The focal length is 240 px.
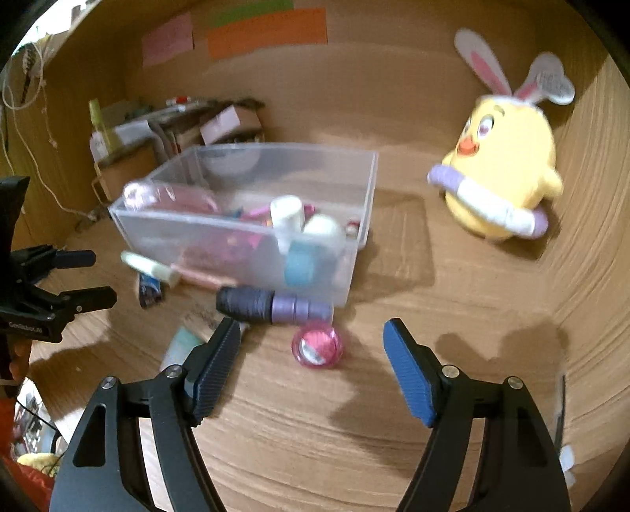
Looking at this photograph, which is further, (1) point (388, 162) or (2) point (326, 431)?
(1) point (388, 162)

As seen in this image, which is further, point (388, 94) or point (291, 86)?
point (291, 86)

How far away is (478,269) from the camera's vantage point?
0.21 meters

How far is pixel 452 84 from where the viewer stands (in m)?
0.23

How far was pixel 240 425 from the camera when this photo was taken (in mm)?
128

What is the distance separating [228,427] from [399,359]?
4.70 inches

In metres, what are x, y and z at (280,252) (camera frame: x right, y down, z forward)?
(-0.021, -0.007, 0.165)

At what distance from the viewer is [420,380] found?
6.9cm

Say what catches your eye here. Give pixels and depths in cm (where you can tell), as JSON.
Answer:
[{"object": "dark blue packet", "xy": [150, 290], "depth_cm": 20.2}, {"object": "clear plastic bin", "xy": [366, 189]}, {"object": "round pink jar", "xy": [317, 347], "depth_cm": 15.8}, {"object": "cardboard wall", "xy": [354, 79], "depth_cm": 27.1}, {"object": "yellow plush chick", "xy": [504, 173], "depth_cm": 16.7}, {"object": "pale green tube", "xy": [150, 268], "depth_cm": 20.4}]

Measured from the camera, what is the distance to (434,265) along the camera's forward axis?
221 millimetres

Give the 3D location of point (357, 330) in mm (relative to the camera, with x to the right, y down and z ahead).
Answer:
(35, 52, 178)

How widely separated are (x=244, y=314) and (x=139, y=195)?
0.490 feet

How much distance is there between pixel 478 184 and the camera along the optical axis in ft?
0.61

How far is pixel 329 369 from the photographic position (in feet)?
0.52

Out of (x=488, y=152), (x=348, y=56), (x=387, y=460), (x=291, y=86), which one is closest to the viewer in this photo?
(x=387, y=460)

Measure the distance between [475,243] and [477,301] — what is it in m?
0.09

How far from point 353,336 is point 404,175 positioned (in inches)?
11.40

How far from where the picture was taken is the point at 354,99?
293 millimetres
